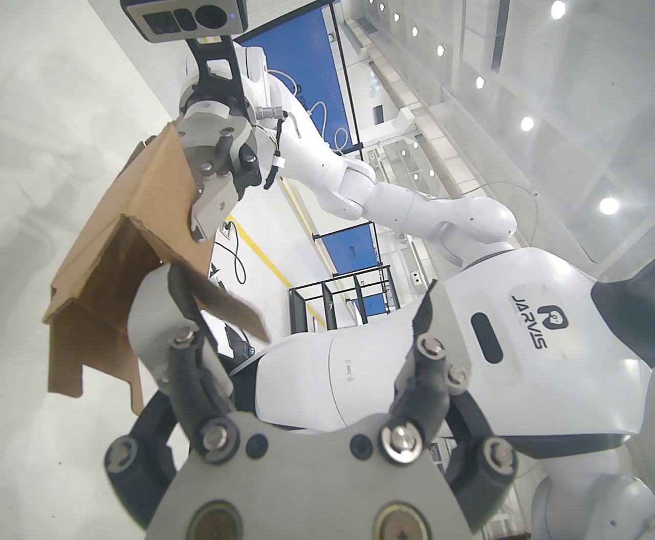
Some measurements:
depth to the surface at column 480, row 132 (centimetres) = 432.6
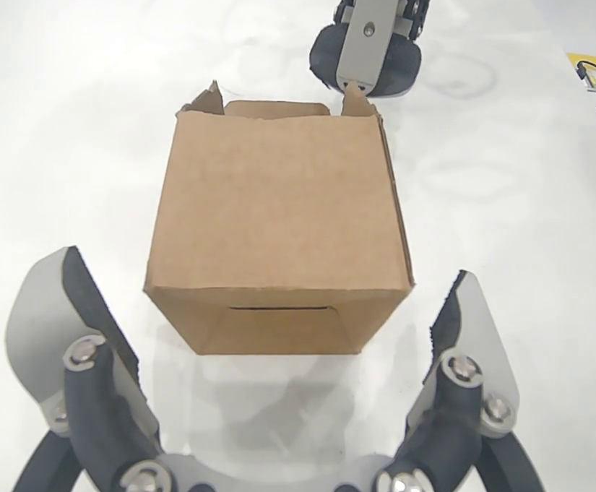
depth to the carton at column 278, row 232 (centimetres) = 10.9
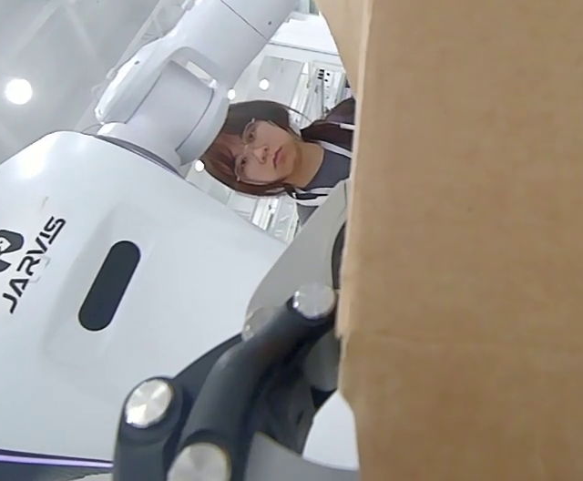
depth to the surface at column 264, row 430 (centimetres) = 7.3
